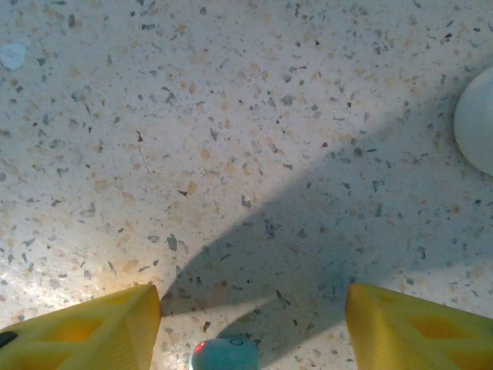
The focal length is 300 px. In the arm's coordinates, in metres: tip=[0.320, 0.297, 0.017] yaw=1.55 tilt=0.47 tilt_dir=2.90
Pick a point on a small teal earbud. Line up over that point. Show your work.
Small teal earbud: pixel (232, 352)
Going straight down, the gripper lands at: (250, 294)
Gap right in the picture ~ -0.007 m
Gap up in the picture ~ -0.014 m
Picture right, in the arm's axes = (cos(yaw), sin(yaw)) = (cos(1.55), sin(1.55)) = (0.021, 1.000)
Picture up, in the arm's axes = (-sin(yaw), cos(yaw)) = (-1.000, 0.021)
Move = gap right * picture right + gap up * picture up = -0.007 * (0.021, 1.000) + (-0.014) * (-1.000, 0.021) = (0.014, -0.007) m
Goal = tip + move = (0.320, 0.297) + (0.014, -0.007) = (0.334, 0.290) m
Distance to move = sqrt(0.014**2 + (-0.007)**2) = 0.016 m
Lined up before the move (within 0.02 m)? 0.016 < 0.02, so yes
